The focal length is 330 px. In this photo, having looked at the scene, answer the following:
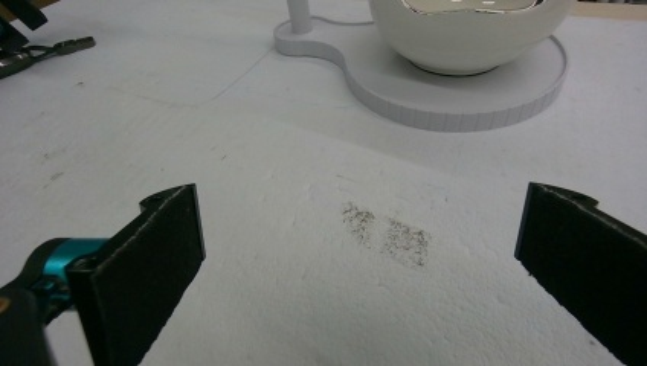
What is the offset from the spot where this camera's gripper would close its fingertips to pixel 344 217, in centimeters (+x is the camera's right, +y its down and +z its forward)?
(0.3, 1.0, 7.2)

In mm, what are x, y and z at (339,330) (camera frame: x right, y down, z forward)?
(8, 63, 143)

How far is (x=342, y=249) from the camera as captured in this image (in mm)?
171

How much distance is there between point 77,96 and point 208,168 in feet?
0.66

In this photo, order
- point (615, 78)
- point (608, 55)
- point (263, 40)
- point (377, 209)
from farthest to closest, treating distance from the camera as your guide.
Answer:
1. point (263, 40)
2. point (608, 55)
3. point (615, 78)
4. point (377, 209)

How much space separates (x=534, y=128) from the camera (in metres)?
0.21

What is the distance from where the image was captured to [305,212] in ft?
0.62

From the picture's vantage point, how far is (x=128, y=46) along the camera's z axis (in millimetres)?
387

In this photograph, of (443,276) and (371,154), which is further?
(371,154)

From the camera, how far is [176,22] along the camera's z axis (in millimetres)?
421

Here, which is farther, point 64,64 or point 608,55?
point 64,64

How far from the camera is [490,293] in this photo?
14.7 cm

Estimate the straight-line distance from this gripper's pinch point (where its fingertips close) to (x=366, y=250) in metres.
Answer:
0.06

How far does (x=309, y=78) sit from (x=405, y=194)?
150mm

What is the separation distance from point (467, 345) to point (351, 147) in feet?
0.44

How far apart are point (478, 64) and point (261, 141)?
0.512 feet

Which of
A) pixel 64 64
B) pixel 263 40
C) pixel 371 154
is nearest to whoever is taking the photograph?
pixel 371 154

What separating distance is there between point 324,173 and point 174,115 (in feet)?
0.49

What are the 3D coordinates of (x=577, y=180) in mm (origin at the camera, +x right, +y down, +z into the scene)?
(143, -2, 184)

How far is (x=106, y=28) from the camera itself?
44.0cm

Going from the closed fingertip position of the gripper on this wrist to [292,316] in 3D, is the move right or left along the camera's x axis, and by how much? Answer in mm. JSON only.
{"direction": "left", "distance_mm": 23}

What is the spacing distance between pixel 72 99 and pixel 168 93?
0.334 ft

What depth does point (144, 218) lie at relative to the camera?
0.07 m

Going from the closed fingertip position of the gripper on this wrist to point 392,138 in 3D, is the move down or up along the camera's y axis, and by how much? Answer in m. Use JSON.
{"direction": "up", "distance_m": 0.039}

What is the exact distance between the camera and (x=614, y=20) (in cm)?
29.6

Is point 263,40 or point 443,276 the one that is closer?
point 443,276

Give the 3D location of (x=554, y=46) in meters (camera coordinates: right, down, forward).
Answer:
(0.181, -0.107, 0.255)
